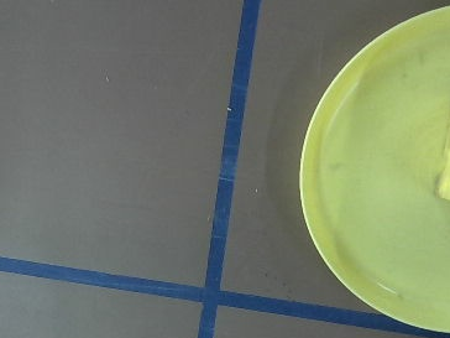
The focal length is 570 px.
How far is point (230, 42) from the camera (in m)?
0.334
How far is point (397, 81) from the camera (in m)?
0.325
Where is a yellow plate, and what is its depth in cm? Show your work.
Location: (361, 180)
Endpoints: (417, 16), (417, 326)
Size in pixels = 326 - 16 = 310 px
Actual size ≈ 17.6 cm
Distance from the camera = focal length * actual size / size in pixels = 570 * 17.6 / 310 = 32.4 cm
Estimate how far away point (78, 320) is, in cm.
37.6
